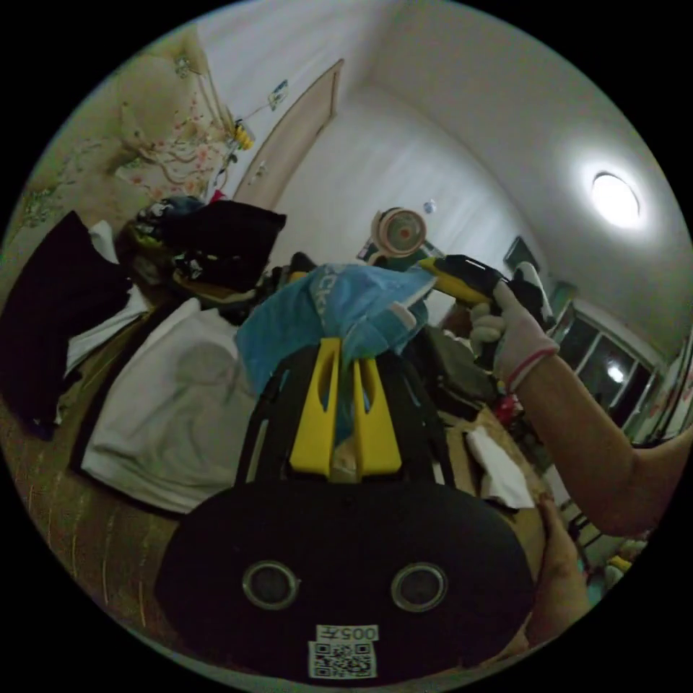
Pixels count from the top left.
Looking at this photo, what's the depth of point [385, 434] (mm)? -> 72 mm.
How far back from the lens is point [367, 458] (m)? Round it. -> 0.06 m.
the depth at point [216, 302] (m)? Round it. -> 0.56 m.
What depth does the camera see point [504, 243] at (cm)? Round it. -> 245 cm.
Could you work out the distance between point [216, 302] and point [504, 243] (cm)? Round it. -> 386 cm.
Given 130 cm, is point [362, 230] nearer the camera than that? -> No.
